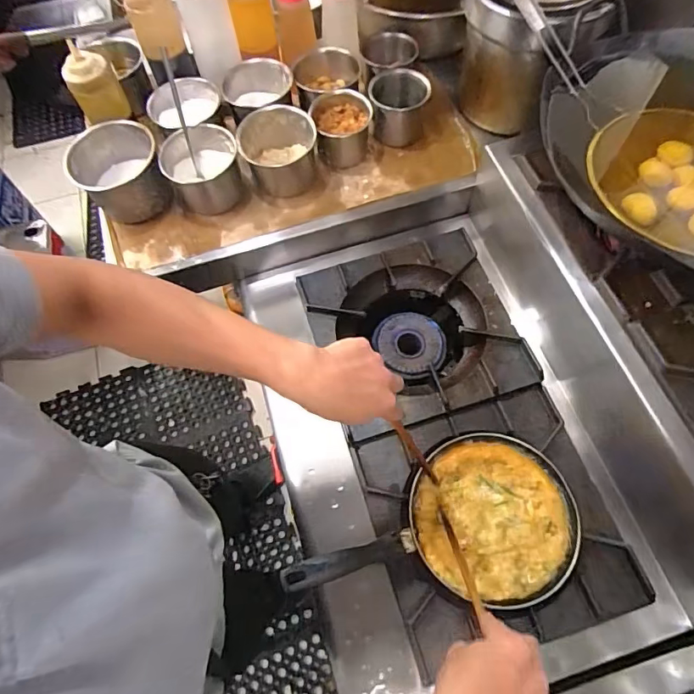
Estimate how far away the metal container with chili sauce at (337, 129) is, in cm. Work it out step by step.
Edge pixels: (341, 89), (341, 169)
Actual span: about 13.3 cm
Apparent span = 169 - 89 = 80 px
Focal length: about 480 px
Depth = focal length * actual span / apparent span = 480 * 13.3 / 80 = 79.8 cm
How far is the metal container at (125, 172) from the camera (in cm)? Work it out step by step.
Edge pixels: (101, 123), (137, 224)
Actual span: about 17.2 cm
Apparent span = sqrt((137 - 101)^2 + (224 - 123)^2) = 107 px
Depth = focal length * actual span / apparent span = 480 * 17.2 / 107 = 77.2 cm
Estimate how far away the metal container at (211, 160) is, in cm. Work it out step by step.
Edge pixels: (203, 123), (204, 216)
Actual span: about 14.8 cm
Apparent span = sqrt((204 - 203)^2 + (216 - 123)^2) = 93 px
Depth = focal length * actual span / apparent span = 480 * 14.8 / 93 = 76.4 cm
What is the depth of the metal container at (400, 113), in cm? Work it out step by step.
Edge pixels: (399, 68), (399, 148)
Actual span: about 13.5 cm
Apparent span = 148 - 68 = 80 px
Depth = focal length * actual span / apparent span = 480 * 13.5 / 80 = 81.0 cm
